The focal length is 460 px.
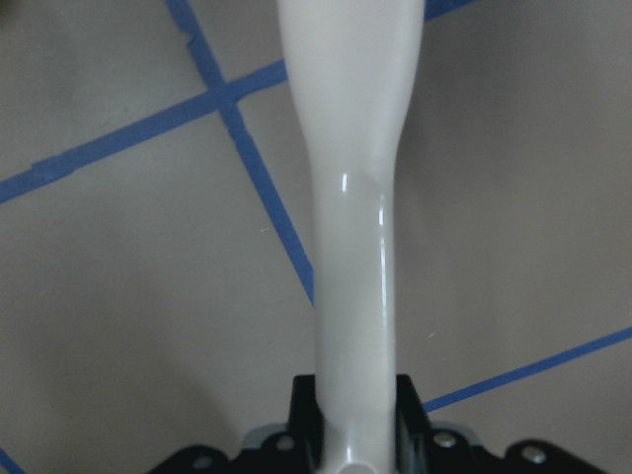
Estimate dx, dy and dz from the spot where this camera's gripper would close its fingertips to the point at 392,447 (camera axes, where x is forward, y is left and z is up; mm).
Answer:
(-23, -10, -4)

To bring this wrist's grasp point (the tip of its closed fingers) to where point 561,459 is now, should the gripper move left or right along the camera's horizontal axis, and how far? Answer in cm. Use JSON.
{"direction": "right", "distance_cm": 4.3}

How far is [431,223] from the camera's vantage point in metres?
0.271

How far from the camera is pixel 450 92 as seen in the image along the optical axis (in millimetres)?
240

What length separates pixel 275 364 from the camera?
11.85 inches

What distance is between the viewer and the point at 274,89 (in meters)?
0.229

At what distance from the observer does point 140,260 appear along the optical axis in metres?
0.259

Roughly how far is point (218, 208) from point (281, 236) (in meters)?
0.039

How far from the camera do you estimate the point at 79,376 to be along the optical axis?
0.287m

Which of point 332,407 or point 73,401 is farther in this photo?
point 73,401

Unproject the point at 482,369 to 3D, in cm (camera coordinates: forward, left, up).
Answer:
(32.4, -11.4, -9.7)

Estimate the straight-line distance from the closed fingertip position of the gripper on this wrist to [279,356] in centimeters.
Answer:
14.6

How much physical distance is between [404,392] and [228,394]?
19.6cm

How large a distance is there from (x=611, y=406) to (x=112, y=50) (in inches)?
16.65

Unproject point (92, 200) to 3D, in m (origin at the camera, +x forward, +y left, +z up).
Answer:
(0.242, 0.122, 0.018)

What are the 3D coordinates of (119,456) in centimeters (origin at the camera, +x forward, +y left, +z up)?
(31.9, 14.2, -15.6)

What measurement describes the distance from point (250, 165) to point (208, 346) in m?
0.121

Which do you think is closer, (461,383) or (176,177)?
(176,177)

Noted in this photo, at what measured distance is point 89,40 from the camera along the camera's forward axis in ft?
0.692

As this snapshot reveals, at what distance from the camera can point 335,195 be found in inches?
5.20

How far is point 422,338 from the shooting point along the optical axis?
0.306 meters

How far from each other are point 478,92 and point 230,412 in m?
0.256

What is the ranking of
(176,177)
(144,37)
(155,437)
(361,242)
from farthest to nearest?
1. (155,437)
2. (176,177)
3. (144,37)
4. (361,242)

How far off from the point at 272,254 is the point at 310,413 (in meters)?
0.144

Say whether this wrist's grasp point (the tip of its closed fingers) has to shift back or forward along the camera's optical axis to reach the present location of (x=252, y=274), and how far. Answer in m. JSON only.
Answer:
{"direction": "forward", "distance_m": 0.112}

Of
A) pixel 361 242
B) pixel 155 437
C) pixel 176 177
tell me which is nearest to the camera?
pixel 361 242
